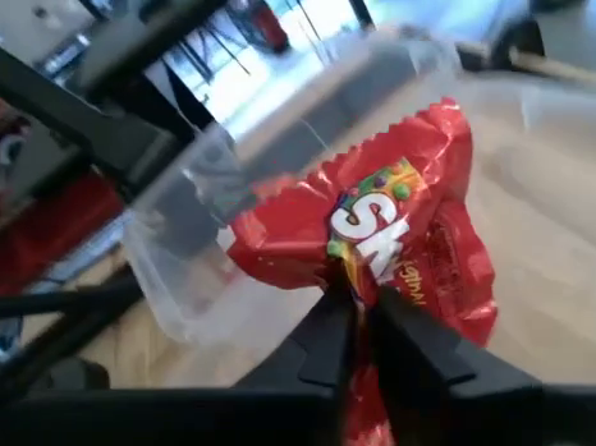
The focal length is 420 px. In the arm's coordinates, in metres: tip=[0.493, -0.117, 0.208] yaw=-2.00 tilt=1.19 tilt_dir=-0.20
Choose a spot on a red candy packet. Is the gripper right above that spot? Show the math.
Red candy packet: pixel (384, 237)
Spot straight below the gripper: (365, 301)
Gap right in the image ≈ 0.011 m
Gap up in the image ≈ 0.006 m
Image right, in the arm's axes = (cos(yaw), sin(yaw)) = (cos(-2.00), sin(-2.00)) = (-0.416, -0.909)
Image up, in the arm's axes = (-sin(yaw), cos(yaw)) = (0.909, -0.416)
Move = gap right × image right + gap up × image up = 0.011 × (-0.416, -0.909) + 0.006 × (0.909, -0.416) = (0.001, -0.012) m
New position = tip + move = (0.493, -0.117) + (0.001, -0.012) = (0.494, -0.129) m
Distance to move = √(0.001² + (-0.012)²) = 0.012 m
Lined up (within 0.02 m)? 0.012 < 0.02, so yes
